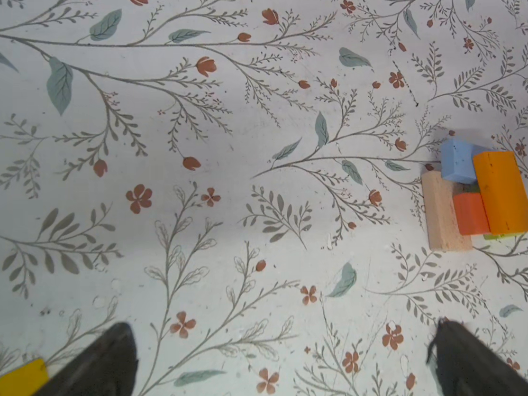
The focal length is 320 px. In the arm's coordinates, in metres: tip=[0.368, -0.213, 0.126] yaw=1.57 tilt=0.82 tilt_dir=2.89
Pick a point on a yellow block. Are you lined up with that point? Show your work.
Yellow block: at (9, 394)
Going straight down, the gripper lands at: (238, 305)
Error right in the image ≈ -0.113 m
Error up in the image ≈ -0.035 m
Image right, in the arm's axes = (cos(yaw), sin(yaw)) = (cos(1.57), sin(1.57)) = (0.001, 1.000)
Image up, in the arm's axes = (-sin(yaw), cos(yaw)) = (-1.000, 0.001)
Move = error right · image right + error up · image up = -0.113 · (0.001, 1.000) + (-0.035) · (-1.000, 0.001) = (0.035, -0.113) m
Target = tip + move = (0.368, -0.213) + (0.035, -0.113) = (0.403, -0.326) m
Distance to move = √(0.035² + (-0.113)²) = 0.118 m
Lined up (within 0.02 m)? 0.118 ≥ 0.02, so no
